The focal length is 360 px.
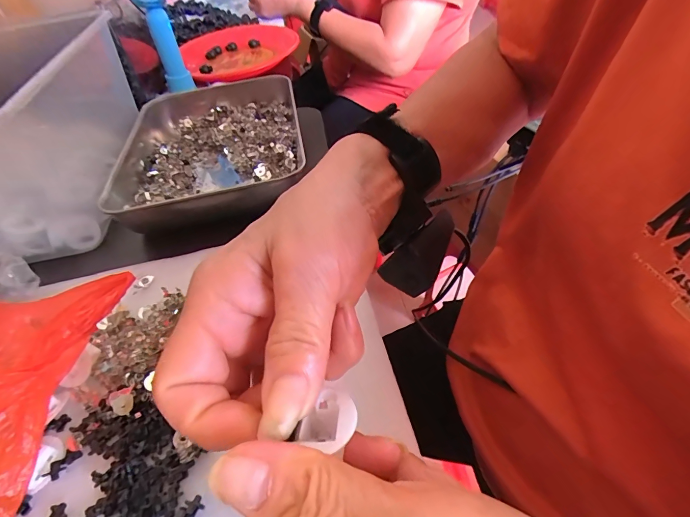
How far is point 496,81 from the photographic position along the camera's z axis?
0.850 feet

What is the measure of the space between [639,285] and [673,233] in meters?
0.03

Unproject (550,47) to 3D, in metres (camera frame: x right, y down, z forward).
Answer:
(0.136, -0.140, 0.239)

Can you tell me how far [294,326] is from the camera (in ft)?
0.42

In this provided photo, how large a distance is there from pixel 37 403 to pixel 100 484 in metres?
0.06

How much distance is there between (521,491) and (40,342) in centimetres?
35.3

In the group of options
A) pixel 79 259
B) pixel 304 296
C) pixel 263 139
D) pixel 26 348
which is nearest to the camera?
pixel 304 296

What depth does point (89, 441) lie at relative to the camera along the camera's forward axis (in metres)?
0.22

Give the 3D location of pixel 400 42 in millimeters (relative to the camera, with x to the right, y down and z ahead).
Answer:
(110, -431, 718)

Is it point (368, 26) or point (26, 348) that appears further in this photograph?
point (368, 26)

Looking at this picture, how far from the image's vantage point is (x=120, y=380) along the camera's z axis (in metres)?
0.24

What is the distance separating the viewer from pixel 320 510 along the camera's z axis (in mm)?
93

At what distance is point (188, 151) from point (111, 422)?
1.079 feet

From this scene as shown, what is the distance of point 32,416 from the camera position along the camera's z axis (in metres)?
0.20

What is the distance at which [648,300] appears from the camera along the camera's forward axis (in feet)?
0.53

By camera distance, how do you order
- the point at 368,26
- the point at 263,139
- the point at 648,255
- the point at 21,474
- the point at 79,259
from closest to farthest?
the point at 648,255 → the point at 21,474 → the point at 79,259 → the point at 263,139 → the point at 368,26

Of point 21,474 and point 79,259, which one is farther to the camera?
point 79,259

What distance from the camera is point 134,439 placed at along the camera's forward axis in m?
0.21

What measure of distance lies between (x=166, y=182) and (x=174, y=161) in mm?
33

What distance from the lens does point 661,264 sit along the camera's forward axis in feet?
0.51

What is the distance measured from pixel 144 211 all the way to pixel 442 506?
0.33m

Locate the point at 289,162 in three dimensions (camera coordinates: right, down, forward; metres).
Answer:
(-0.060, -0.105, 0.394)

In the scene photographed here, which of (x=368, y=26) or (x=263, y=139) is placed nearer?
(x=263, y=139)
